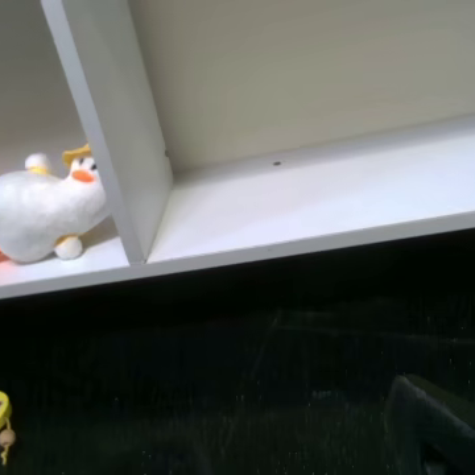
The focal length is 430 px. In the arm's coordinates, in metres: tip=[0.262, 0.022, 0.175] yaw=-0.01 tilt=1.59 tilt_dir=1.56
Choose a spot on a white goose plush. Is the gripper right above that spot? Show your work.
White goose plush: at (42, 210)
Spot straight below the gripper: below the picture
Offset right in the picture ≈ -0.134 m
Offset up in the picture ≈ 0.237 m
Picture right, in the arm's axes = (cos(yaw), sin(yaw)) = (cos(-0.01), sin(-0.01)) = (1.000, -0.010)
Picture up, in the arm's axes = (-sin(yaw), cos(yaw)) = (0.010, 1.000)
Move = offset right × picture right + offset up × picture up = -0.134 × (1.000, -0.010) + 0.237 × (0.010, 1.000) = (-0.132, 0.238) m
Target = tip + move = (0.262, 0.022) + (-0.132, 0.238) = (0.130, 0.260) m
Distance to move = √((-0.132)² + 0.238²) = 0.272 m
Lined up (within 0.02 m)? 0.272 ≥ 0.02, so no
